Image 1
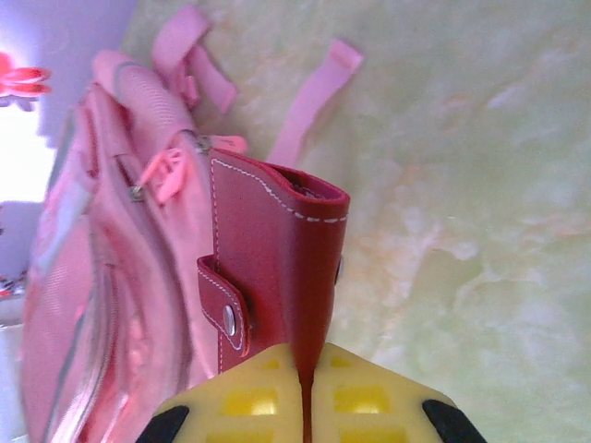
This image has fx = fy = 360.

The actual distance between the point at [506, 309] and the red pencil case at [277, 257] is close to 14.1cm.
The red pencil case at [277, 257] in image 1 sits 8.8cm from the camera.
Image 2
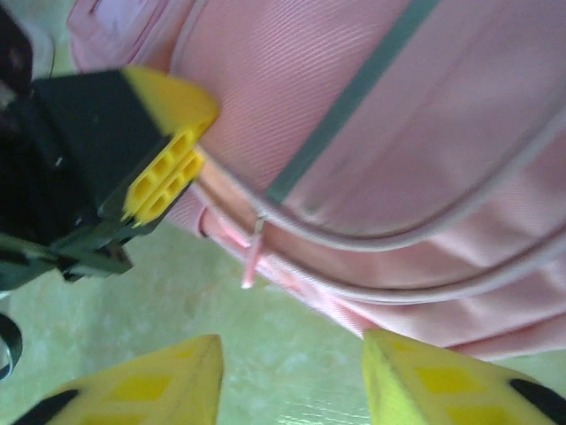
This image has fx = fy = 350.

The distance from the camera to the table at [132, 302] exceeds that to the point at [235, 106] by 17.9cm.
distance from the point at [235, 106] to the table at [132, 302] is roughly 25.5cm
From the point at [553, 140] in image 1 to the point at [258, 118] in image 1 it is 19.6cm.
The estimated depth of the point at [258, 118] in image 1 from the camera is 28.2cm.
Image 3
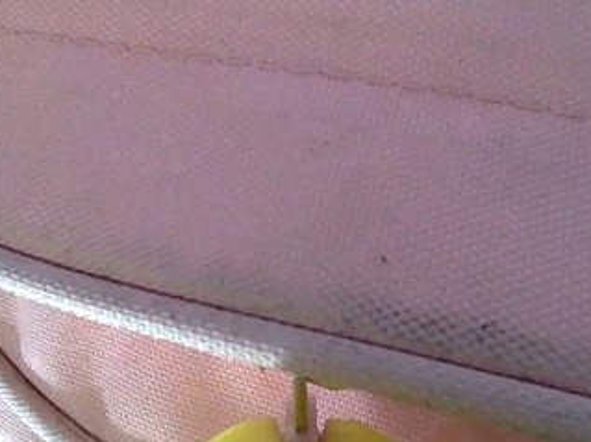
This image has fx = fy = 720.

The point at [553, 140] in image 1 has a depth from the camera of 16.0cm.
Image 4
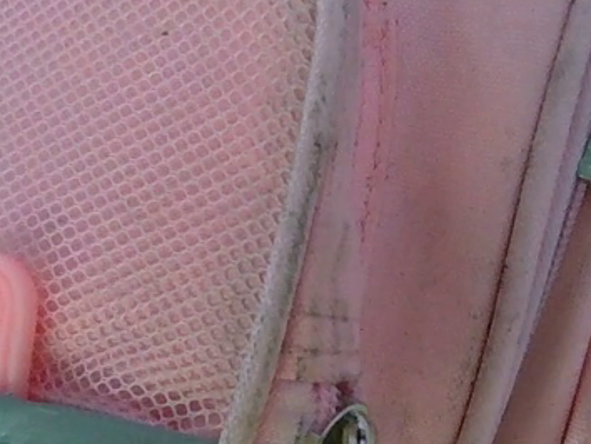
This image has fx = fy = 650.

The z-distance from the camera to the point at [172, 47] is 9.9cm.
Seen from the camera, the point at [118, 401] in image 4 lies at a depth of 9.2cm.
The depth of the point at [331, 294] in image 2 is 15.3cm.
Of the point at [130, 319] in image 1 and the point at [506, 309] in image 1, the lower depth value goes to the point at [506, 309] in image 1.
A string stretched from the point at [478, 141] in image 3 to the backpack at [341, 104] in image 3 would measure 1.7cm.
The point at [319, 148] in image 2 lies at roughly 13.2cm from the camera.
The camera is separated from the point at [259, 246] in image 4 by 9.0cm.
